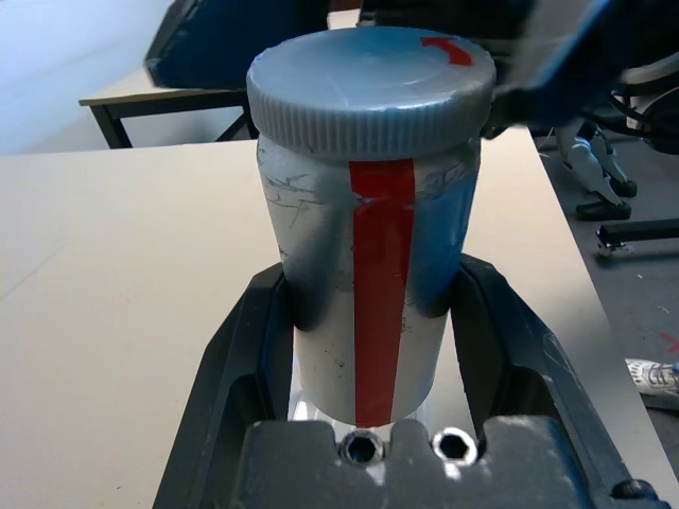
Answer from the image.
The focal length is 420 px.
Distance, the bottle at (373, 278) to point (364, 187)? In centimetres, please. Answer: 2.5 cm
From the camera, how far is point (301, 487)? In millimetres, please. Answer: 57 mm
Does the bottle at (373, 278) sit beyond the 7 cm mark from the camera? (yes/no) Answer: Yes
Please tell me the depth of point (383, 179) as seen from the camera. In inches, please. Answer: 3.4 in
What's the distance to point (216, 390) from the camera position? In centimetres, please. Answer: 8.1 cm
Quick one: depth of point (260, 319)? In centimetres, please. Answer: 9.5 cm
